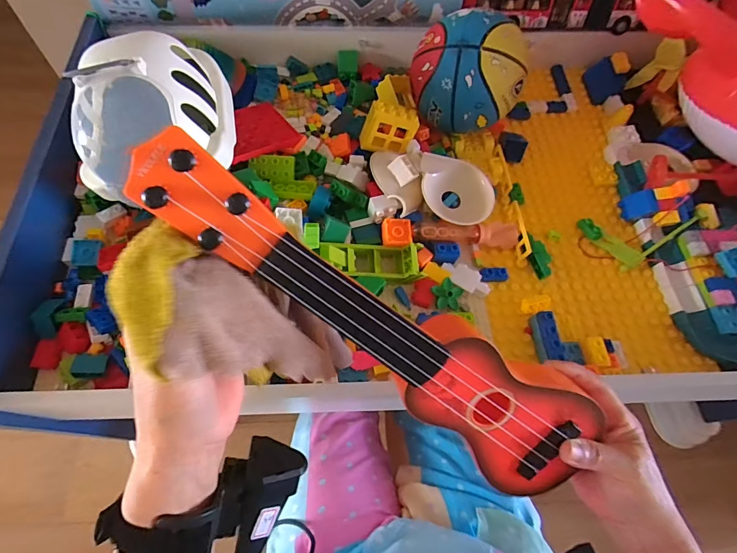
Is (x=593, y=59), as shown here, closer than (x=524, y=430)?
No

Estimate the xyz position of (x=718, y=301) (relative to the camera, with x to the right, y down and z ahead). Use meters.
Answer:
(0.411, 0.028, 0.512)

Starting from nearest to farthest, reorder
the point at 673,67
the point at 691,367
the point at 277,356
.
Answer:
the point at 277,356, the point at 691,367, the point at 673,67

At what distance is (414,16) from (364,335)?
1.780ft

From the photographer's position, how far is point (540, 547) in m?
0.477

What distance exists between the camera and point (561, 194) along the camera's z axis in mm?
598

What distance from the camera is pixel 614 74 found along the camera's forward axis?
0.660m

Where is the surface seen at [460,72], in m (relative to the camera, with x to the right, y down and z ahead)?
(0.108, -0.244, 0.480)

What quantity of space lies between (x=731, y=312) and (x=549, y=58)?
46.1 cm

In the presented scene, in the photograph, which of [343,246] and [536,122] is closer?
[343,246]

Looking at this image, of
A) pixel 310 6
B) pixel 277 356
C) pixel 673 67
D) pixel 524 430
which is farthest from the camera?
pixel 673 67

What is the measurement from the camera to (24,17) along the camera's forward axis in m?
0.583

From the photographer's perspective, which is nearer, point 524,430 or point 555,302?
point 524,430

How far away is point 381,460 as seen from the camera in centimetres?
59.1

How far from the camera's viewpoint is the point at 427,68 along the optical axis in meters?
0.501

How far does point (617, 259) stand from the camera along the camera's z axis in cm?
54.7

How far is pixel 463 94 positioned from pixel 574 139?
0.254 m

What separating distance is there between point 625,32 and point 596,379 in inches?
23.20

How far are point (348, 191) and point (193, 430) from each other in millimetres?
362

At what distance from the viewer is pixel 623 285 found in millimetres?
537

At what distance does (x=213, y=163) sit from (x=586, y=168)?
0.592 meters

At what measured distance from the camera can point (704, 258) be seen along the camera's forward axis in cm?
53.0

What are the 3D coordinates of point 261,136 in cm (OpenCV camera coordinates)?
(-15.0, -19.6, 54.0)
